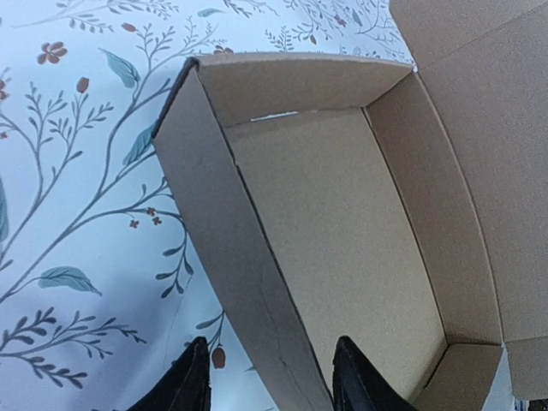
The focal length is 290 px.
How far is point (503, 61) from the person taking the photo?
0.129 metres

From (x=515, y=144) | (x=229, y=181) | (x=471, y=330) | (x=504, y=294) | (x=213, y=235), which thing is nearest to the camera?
(x=229, y=181)

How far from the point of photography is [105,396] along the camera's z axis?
0.089 m

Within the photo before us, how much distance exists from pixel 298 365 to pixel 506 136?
18.6cm

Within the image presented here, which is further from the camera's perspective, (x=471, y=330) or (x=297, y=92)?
(x=471, y=330)

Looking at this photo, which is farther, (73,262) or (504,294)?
(504,294)

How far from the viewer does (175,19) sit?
155mm

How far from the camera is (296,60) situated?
0.111 m

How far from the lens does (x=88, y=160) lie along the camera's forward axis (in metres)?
0.112

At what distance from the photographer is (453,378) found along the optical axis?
0.607 feet

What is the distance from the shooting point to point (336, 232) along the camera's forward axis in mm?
181

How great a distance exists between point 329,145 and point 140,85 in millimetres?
127

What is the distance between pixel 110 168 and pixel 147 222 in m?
0.030

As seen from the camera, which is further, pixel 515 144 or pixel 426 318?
pixel 426 318

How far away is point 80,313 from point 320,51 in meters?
0.252

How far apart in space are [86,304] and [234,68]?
0.354 feet

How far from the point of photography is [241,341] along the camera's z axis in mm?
127

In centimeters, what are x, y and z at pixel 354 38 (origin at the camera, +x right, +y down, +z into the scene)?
(9.0, -17.6, 27.6)

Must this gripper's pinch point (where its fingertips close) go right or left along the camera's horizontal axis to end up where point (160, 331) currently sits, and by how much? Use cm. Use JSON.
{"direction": "left", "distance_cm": 4.8}

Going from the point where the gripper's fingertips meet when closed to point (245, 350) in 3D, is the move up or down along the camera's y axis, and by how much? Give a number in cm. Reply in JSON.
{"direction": "down", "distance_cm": 2.0}

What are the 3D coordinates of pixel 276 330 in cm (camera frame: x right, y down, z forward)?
(0.2, 4.7, 9.8)

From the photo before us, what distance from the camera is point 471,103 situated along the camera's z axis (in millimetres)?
159

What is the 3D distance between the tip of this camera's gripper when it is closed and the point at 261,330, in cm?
1.5

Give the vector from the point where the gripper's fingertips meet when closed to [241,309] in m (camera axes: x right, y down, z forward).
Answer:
(-0.013, -0.008, 0.022)

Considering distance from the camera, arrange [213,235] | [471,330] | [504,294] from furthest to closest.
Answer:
[471,330], [504,294], [213,235]

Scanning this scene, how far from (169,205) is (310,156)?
96mm

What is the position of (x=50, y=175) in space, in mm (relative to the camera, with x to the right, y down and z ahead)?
(-95, -11, 100)
